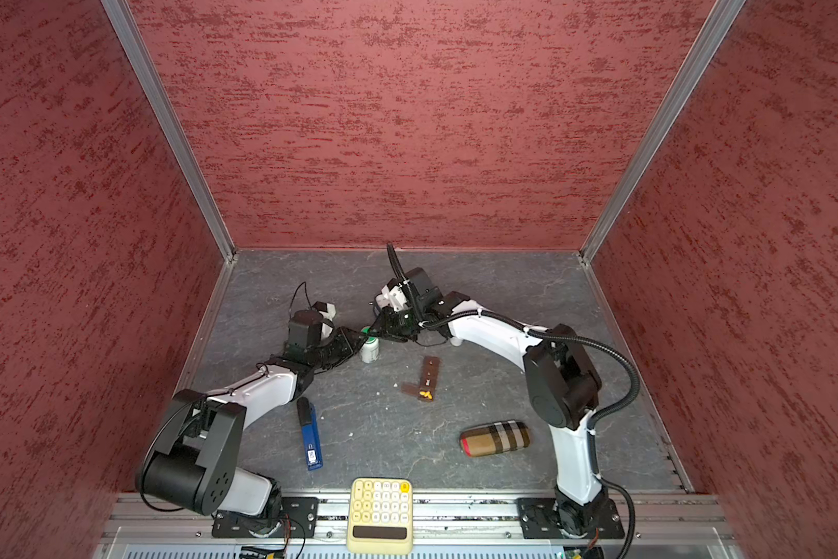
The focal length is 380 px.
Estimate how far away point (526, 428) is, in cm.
84.6
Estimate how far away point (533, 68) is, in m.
0.826
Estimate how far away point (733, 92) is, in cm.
74.4
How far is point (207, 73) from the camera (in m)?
0.849
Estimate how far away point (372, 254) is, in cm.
124.1
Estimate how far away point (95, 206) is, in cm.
71.5
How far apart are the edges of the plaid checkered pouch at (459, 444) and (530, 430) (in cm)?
16.3
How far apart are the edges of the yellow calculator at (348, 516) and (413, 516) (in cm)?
12.9
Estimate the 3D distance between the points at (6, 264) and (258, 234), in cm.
70.1
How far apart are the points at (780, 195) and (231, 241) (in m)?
1.352
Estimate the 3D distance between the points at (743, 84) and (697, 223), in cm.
27.0
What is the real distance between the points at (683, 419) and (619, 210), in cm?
58.3
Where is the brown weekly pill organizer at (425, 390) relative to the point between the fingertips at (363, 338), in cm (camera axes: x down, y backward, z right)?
13.1, -1.4, 15.3
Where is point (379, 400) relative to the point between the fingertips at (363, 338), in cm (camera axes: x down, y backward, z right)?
15.3, -1.1, 3.9
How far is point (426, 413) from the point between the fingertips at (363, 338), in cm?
23.6
